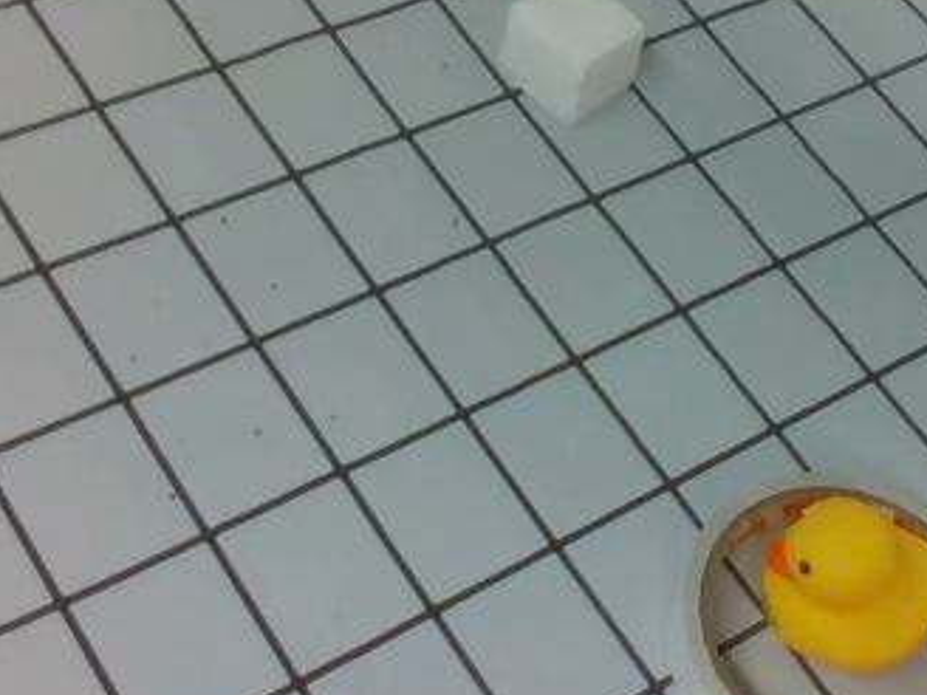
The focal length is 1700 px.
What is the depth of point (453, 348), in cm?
50.0
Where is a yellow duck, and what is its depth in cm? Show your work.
Pixel: (854, 586)
Edges: (811, 656), (892, 521)
Size in pixels = √((892 - 811)² + (656 - 521)²) = 157 px
True size ≈ 4.2 cm
Distance = focal length · true size / size in pixels = 1700 · 4.2 / 157 = 45.5 cm
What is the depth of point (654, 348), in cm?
51.4
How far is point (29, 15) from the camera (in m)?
0.540
